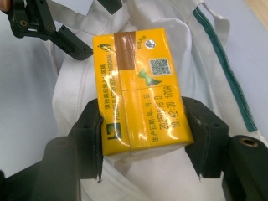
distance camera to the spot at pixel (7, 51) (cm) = 31.4
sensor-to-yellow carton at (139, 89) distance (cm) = 7.7
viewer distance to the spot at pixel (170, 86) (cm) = 7.8
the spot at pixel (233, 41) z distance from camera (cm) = 32.9
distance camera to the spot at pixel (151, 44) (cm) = 8.5
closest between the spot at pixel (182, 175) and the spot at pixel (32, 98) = spot at pixel (182, 175)
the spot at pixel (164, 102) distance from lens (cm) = 7.6
